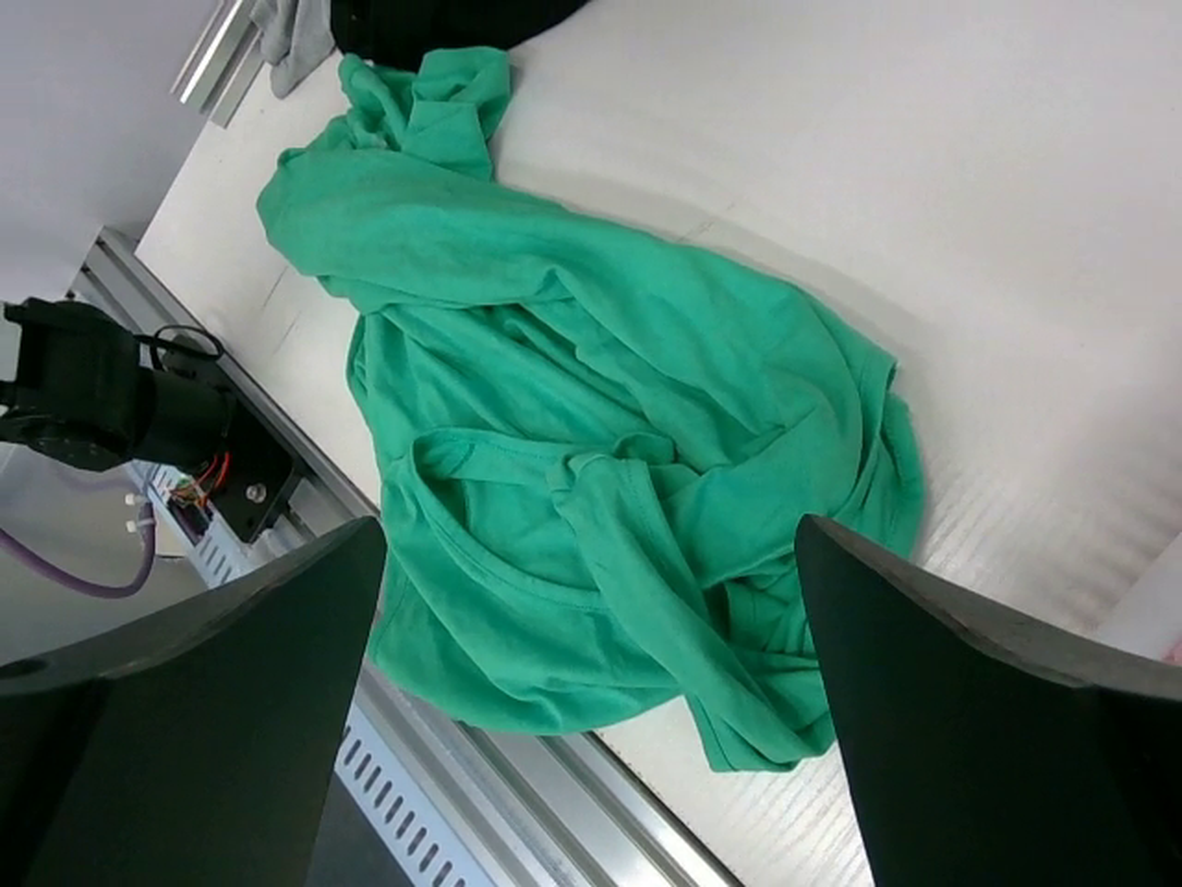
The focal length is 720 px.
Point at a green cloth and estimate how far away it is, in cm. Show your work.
Pixel: (610, 411)
Opposite edges: (380, 665), (705, 251)
Size in the image = sqrt((705 - 380)^2 + (665 - 251)^2) = 526 px
Actual size ≈ 26.7 cm
Depth = focal length * actual size / size in the image = 720 * 26.7 / 526 = 36.5 cm
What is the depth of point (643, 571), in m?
0.284
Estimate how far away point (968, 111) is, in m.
0.321
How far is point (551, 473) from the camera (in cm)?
33.9
